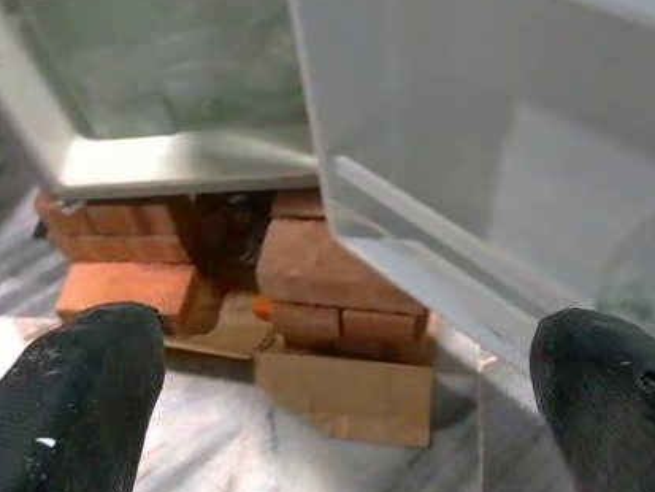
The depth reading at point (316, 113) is 550 mm.
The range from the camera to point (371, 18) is 480 mm.
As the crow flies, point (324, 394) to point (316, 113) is 411 mm.
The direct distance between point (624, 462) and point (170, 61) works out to 806 mm.
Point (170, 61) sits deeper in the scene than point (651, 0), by 507 mm.
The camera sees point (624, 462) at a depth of 73 mm.
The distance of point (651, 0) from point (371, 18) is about 221 mm.
